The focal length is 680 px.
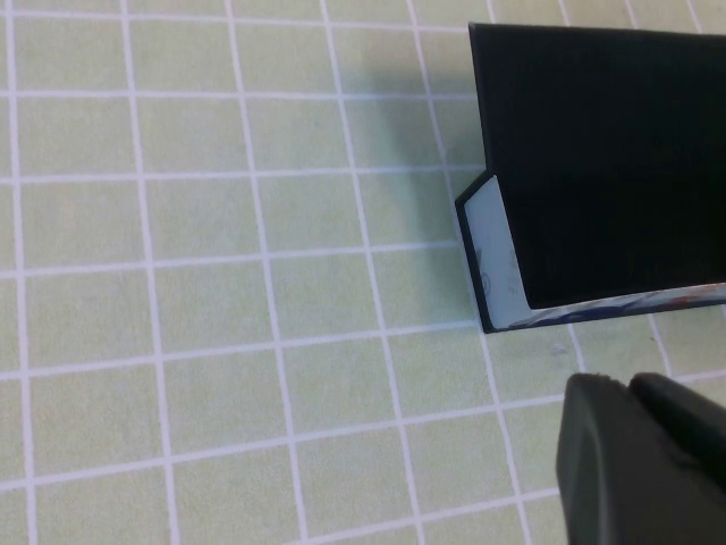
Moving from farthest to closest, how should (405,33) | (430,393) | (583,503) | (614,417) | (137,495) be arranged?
1. (405,33)
2. (430,393)
3. (137,495)
4. (614,417)
5. (583,503)

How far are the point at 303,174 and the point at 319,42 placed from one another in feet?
0.24

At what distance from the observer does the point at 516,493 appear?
11.78 inches

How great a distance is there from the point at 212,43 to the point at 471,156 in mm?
138

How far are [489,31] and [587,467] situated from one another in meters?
0.27

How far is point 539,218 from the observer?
0.984ft

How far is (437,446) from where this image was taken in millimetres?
296

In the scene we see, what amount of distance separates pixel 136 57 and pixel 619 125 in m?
0.23

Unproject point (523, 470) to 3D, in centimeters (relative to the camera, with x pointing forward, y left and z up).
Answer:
(30.3, -7.2, -8.2)

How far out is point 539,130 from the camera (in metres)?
0.31

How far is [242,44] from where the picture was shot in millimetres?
334

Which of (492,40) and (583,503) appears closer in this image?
(583,503)

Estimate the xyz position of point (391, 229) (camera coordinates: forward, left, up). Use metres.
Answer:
(0.325, -0.016, 0.026)

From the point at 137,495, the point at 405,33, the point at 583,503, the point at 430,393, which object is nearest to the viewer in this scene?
the point at 583,503

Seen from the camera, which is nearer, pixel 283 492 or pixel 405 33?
pixel 283 492

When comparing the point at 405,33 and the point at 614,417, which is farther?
the point at 405,33

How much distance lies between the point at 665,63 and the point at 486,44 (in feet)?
0.32

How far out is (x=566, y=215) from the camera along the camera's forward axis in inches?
11.97

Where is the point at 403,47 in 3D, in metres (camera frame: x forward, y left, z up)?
(0.360, -0.023, 0.124)

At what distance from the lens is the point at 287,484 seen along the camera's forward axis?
10.82 inches

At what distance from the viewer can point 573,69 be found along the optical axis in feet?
1.06

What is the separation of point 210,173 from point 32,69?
8.7 cm

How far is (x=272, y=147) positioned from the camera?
0.32m
